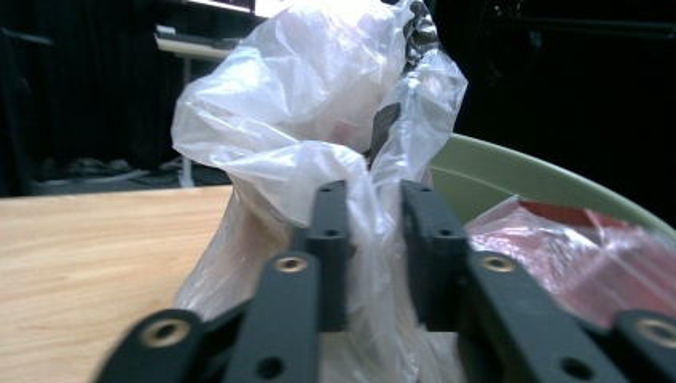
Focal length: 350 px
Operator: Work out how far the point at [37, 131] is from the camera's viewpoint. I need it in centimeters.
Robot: Somewhere near 158.5 centimeters.
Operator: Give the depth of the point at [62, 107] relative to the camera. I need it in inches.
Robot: The point at [62, 107] sits about 65.1 inches away.
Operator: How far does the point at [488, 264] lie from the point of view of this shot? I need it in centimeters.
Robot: Close to 7.4 centimeters.
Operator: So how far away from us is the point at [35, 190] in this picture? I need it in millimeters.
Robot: About 1531 millimeters.
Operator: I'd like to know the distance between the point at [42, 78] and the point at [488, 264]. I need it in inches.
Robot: About 82.4 inches.
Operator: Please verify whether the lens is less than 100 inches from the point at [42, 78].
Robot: Yes.
